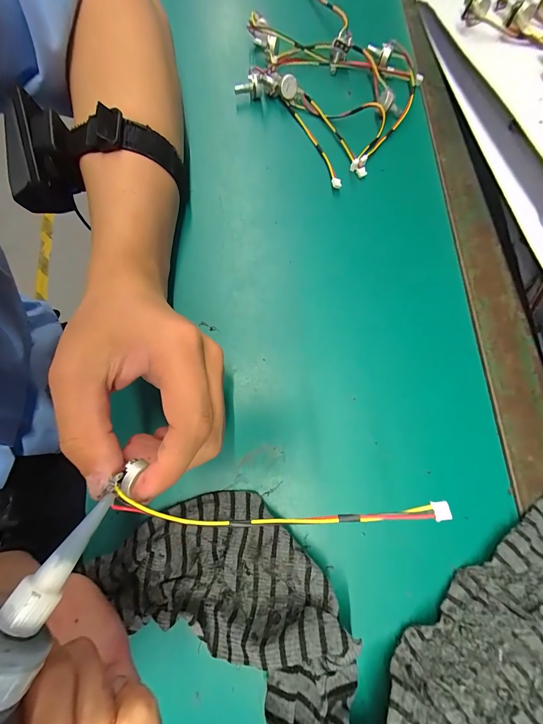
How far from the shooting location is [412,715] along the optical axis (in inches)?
6.23

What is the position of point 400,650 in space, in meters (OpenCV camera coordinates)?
(0.081, 0.181, 0.177)

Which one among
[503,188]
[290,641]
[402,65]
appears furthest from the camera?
[402,65]

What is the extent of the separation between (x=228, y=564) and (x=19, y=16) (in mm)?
364

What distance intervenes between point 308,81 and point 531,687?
0.51 m

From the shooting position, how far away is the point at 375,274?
366 millimetres

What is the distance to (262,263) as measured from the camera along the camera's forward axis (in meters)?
0.46

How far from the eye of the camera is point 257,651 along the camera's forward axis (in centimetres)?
15.5

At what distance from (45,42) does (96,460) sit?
0.27m

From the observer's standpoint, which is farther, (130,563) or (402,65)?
(402,65)

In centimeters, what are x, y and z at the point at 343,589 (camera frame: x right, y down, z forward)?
(4.8, 15.1, 18.7)

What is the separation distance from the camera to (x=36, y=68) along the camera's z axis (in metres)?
0.19

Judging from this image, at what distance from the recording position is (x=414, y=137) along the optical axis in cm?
25.7

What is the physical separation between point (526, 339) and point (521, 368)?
26 mm

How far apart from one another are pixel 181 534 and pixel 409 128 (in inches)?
15.03

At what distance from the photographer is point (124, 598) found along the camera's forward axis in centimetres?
18.1

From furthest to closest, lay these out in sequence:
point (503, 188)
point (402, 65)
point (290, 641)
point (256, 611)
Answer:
point (402, 65) > point (503, 188) > point (256, 611) > point (290, 641)

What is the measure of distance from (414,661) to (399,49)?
0.49 m

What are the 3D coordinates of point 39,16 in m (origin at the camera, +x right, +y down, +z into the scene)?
(-0.144, -0.214, 0.175)

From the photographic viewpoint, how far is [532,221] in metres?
0.22

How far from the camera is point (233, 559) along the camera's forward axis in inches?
7.18

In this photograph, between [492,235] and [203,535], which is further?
[492,235]

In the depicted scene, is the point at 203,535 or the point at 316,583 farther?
the point at 203,535
